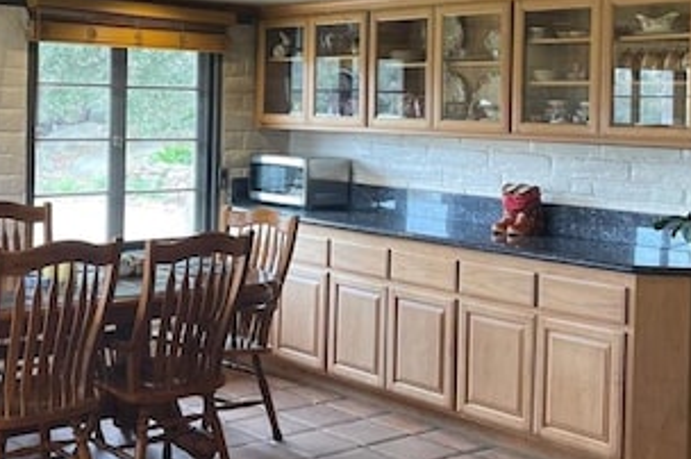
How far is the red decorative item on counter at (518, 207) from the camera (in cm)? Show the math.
Endpoints: (518, 182), (518, 237)
Actual span ≈ 24.6 cm
Apparent span = 237 - 182 = 55 px
Focal length ≈ 1070 px
Depth = focal length · actual span / apparent span = 1070 · 24.6 / 55 = 478.6 cm
